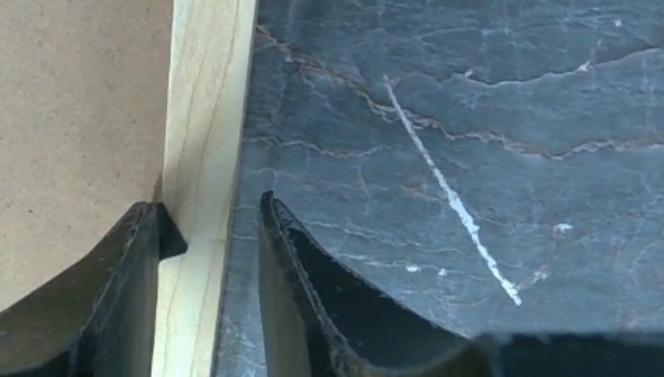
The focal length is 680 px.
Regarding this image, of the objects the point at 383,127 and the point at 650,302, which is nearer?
the point at 383,127

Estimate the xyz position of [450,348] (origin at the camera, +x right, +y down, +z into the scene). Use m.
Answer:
(0.012, 0.016, 0.074)

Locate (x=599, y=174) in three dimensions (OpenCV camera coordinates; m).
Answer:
(0.057, -0.004, 0.159)

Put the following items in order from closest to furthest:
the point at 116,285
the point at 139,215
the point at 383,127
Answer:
the point at 116,285 < the point at 139,215 < the point at 383,127

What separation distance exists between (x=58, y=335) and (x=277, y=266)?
4.0 centimetres

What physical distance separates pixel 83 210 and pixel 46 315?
0.267 ft

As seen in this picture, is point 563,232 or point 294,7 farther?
point 563,232

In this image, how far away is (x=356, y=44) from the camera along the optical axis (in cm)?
14.1

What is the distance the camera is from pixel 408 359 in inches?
2.81

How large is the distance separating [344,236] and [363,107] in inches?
1.36

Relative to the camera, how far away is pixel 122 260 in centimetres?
10.0

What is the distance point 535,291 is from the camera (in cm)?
17.6

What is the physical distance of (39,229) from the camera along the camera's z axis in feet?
0.521

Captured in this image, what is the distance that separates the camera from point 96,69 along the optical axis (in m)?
0.137

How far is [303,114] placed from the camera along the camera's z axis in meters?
0.149

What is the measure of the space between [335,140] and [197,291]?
5.2 centimetres

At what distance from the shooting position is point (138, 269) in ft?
0.332

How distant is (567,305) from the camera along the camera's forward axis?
7.02 inches

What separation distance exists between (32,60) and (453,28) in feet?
0.290

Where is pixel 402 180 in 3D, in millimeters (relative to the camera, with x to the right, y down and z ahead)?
(15, -2, 159)

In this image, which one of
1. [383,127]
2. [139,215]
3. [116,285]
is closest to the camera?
[116,285]

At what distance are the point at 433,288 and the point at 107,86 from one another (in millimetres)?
93
